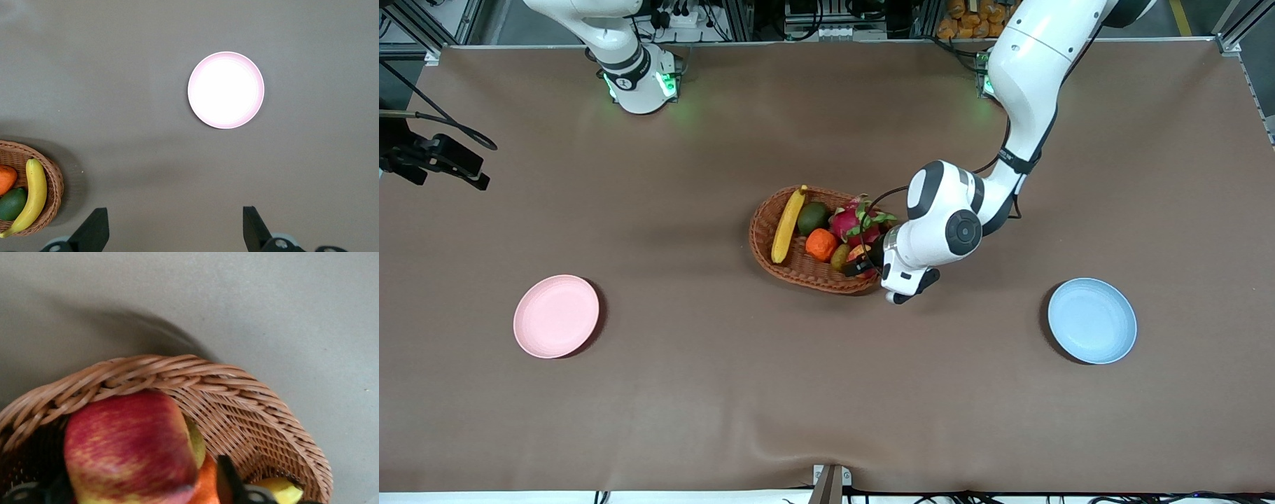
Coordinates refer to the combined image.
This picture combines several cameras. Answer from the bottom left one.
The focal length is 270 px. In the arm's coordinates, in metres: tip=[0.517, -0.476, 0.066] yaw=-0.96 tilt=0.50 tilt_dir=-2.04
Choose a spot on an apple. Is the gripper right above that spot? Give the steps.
Apple: pixel (127, 463)
Spot straight below the gripper: (130, 406)
Error right in the picture ≈ -0.012 m
Error up in the picture ≈ 0.042 m, after correcting for the viewing angle (in raw pixels, the point is below the landing spot)
Picture right, in the arm's axes = (cos(yaw), sin(yaw)) = (cos(-0.96), sin(-0.96)) = (0.574, -0.819)
Picture up, in the arm's axes = (-sin(yaw), cos(yaw)) = (0.819, 0.574)
Move = error right × picture right + error up × picture up = -0.012 × (0.574, -0.819) + 0.042 × (0.819, 0.574) = (0.028, 0.034) m
Target = tip + move = (0.517, -0.476) + (0.028, 0.034) = (0.545, -0.442) m
Length of the move = √(0.028² + 0.034²) = 0.044 m
Lined up (within 0.02 m)? 0.044 ≥ 0.02, so no
